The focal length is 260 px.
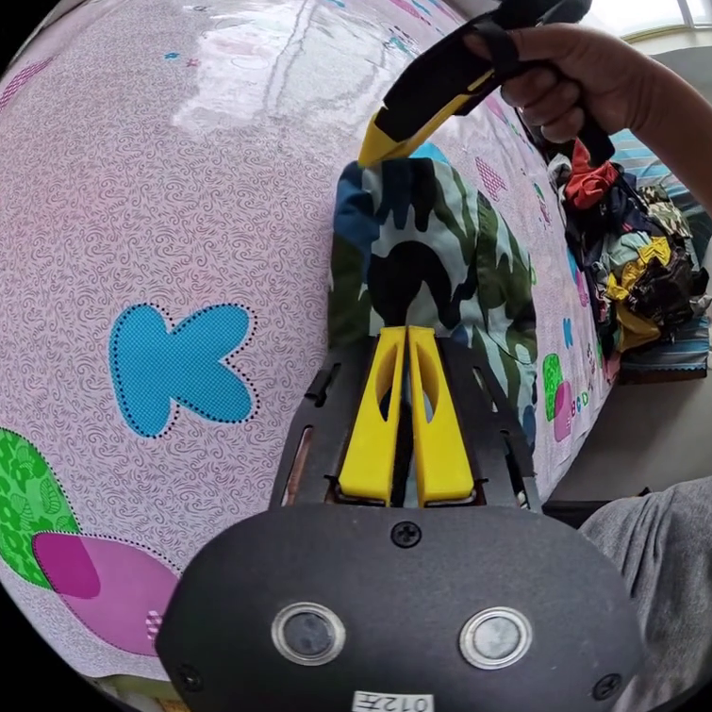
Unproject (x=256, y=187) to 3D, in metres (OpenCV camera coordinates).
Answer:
(-0.083, -0.128, 0.174)

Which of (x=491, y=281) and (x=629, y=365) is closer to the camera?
(x=491, y=281)

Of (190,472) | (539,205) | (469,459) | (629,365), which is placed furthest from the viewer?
(629,365)

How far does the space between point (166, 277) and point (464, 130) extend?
1.745 feet

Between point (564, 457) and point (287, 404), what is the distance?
0.648m

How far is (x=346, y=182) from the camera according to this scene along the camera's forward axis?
0.582 ft

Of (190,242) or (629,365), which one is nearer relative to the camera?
(190,242)

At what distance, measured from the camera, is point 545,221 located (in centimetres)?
53.1

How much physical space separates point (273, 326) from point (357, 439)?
5.10 inches

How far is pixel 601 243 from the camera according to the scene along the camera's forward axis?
2.522 feet

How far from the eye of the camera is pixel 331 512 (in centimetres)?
5.4

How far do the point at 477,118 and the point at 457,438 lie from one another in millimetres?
681

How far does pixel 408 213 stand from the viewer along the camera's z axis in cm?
18.3

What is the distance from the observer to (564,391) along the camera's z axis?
48.5 cm

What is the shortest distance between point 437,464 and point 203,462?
0.509 ft

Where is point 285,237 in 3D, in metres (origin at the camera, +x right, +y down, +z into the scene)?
(-0.057, -0.089, 0.189)

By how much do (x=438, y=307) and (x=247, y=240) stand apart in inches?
6.12

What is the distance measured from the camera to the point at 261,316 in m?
0.180

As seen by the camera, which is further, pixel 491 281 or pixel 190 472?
pixel 491 281

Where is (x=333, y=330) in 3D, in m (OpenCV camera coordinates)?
(-0.015, -0.016, 0.174)

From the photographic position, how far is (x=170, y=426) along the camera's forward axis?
14.5cm

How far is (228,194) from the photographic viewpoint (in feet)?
0.538

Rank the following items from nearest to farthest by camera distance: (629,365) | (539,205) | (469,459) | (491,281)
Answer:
(469,459) < (491,281) < (539,205) < (629,365)
